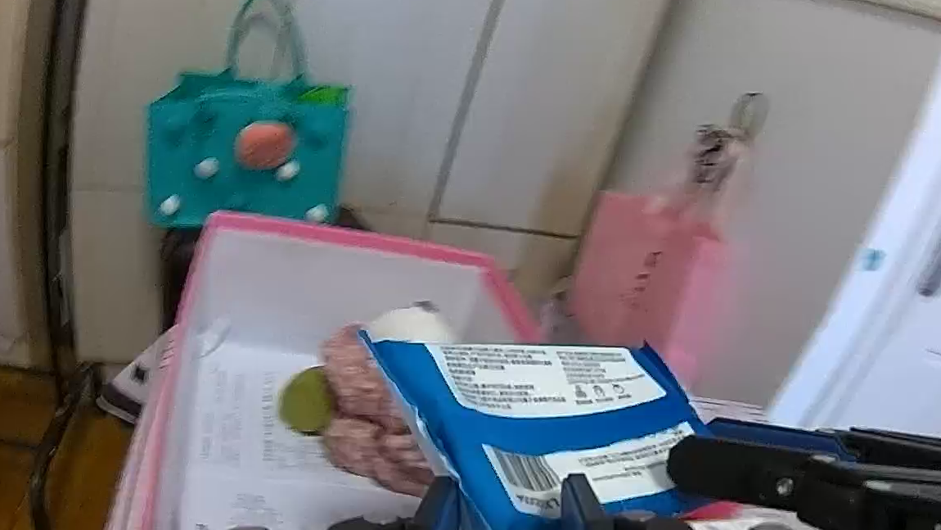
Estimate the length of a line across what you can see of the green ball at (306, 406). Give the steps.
Physical size ≈ 4.2 cm
Opposite edges: (294, 374), (317, 436)
Size in the image = √((317 − 294)² + (436 − 374)²) = 66 px
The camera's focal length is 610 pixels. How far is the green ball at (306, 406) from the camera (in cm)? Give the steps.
Depth = focal length × physical size / size in the image = 610 × 4.2 / 66 = 38.8 cm
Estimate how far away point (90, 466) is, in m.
0.98
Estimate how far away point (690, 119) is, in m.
1.06
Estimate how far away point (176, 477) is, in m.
0.27
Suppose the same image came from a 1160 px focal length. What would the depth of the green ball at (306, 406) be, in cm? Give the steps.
Depth = focal length × physical size / size in the image = 1160 × 4.2 / 66 = 73.8 cm
